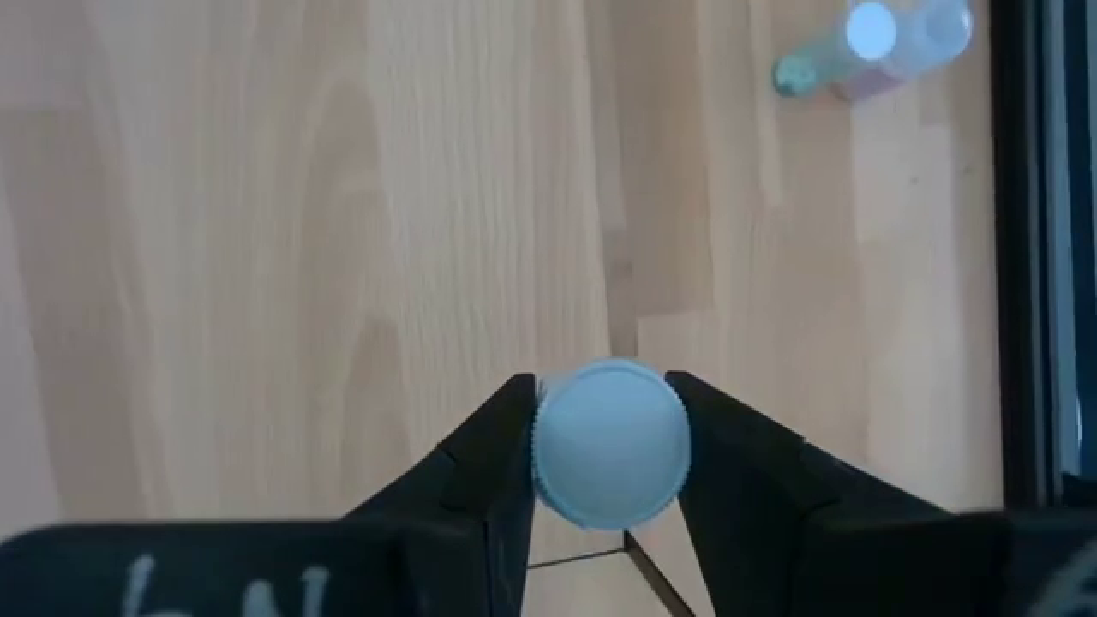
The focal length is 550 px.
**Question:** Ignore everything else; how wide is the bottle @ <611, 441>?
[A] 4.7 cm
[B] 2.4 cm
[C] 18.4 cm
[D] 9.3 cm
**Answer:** [B] 2.4 cm

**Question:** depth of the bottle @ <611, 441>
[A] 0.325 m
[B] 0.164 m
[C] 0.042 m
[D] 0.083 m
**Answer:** [D] 0.083 m

